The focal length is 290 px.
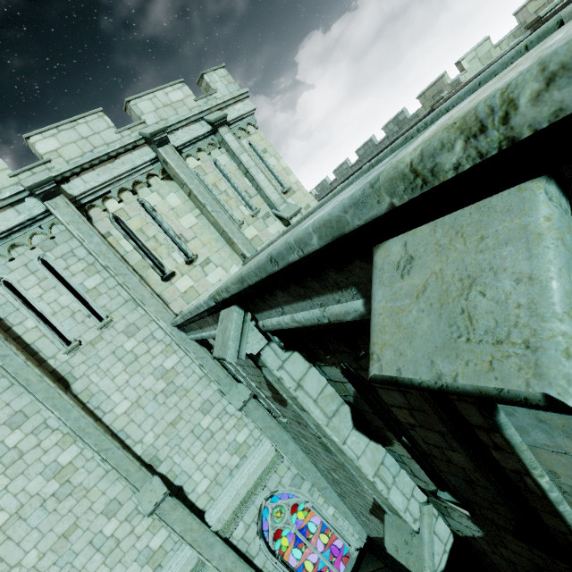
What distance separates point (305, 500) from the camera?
9.66 meters

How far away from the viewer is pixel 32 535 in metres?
6.70

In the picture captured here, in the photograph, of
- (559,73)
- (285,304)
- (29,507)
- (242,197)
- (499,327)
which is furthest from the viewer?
(242,197)

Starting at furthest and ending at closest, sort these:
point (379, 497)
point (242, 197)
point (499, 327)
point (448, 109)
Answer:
point (242, 197) > point (379, 497) > point (448, 109) > point (499, 327)

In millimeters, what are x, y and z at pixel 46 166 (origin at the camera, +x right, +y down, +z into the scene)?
(-6857, -3409, 8172)

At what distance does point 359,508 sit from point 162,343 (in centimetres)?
773

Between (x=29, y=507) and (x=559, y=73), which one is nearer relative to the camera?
(x=559, y=73)

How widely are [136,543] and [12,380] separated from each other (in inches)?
205

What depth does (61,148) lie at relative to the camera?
27.6 feet

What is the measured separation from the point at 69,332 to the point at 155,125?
6.90 m

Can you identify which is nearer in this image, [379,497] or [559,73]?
[559,73]

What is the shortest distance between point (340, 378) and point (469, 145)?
131 inches

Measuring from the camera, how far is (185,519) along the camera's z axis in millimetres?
7598

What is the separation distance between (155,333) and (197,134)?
7.27 meters

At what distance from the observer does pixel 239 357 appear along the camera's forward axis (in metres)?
3.64

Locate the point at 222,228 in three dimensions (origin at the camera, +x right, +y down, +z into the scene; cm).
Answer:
(-224, -202, 1003)

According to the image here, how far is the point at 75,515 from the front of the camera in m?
7.09

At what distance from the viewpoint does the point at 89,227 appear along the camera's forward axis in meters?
8.07

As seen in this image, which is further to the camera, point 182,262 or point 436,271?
point 182,262

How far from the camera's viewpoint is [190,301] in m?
9.49

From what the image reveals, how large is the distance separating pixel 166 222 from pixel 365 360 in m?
8.73

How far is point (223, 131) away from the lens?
35.9 feet

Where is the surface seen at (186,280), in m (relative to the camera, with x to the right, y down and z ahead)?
(-3.35, -0.20, 9.60)
